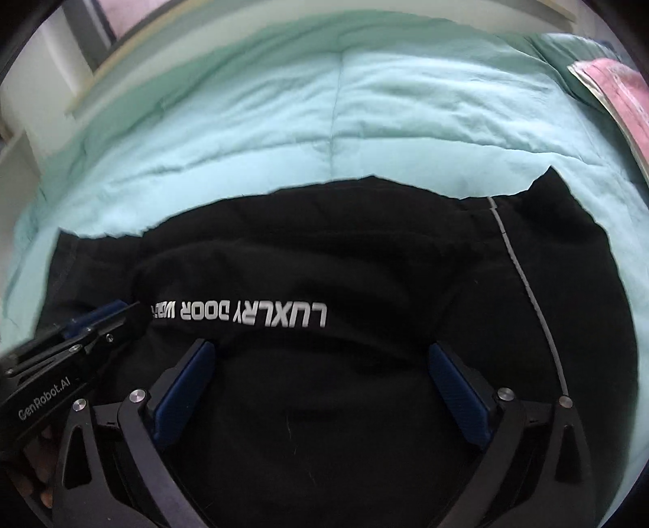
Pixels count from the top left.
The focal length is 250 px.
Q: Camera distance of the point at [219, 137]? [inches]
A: 10.2 in
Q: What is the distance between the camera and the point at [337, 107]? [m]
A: 0.244 m
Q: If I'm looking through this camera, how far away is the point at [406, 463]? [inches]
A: 2.9 in
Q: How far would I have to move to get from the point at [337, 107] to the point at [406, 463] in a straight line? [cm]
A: 31.4 cm
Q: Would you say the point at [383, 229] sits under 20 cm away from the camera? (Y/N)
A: Y
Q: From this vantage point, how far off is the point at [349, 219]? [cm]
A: 12.1 cm
